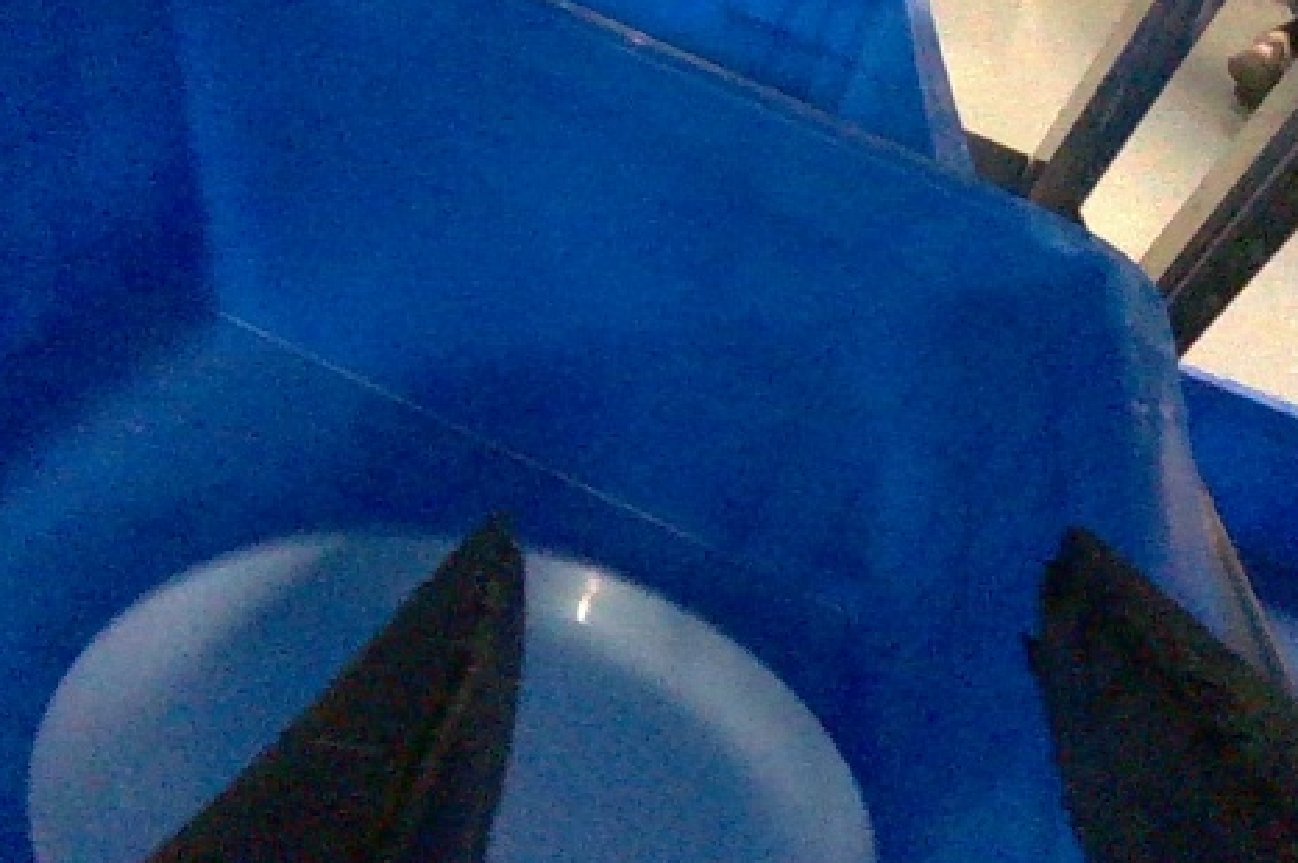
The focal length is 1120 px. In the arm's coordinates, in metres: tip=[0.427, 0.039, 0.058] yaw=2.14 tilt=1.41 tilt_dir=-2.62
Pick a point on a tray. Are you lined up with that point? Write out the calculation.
Tray: at (675, 808)
Where the gripper would land if lowered straight down: below the picture
Offset right in the picture ≈ 0.054 m
Offset up in the picture ≈ 0.086 m
Picture right, in the arm's axes = (cos(yaw), sin(yaw)) = (cos(2.14), sin(2.14)) = (-0.539, 0.842)
Picture up, in the arm's axes = (-sin(yaw), cos(yaw)) = (-0.842, -0.539)
Move = offset right × picture right + offset up × picture up = 0.054 × (-0.539, 0.842) + 0.086 × (-0.842, -0.539) = (-0.102, -0.001) m
Target = tip + move = (0.427, 0.039) + (-0.102, -0.001) = (0.325, 0.038) m
Distance to move = √((-0.102)² + (-0.001)²) = 0.102 m
Lined up (within 0.02 m)? 0.102 ≥ 0.02, so no
